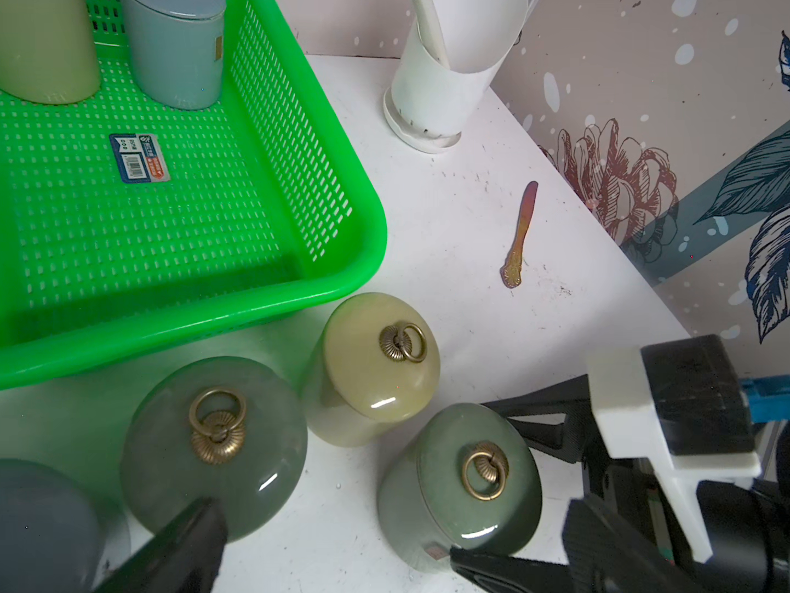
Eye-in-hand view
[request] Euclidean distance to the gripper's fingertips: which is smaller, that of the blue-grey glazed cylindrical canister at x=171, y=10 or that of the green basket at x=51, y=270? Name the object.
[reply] The green basket.
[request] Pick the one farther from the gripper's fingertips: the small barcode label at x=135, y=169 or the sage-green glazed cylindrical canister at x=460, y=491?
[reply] The small barcode label.
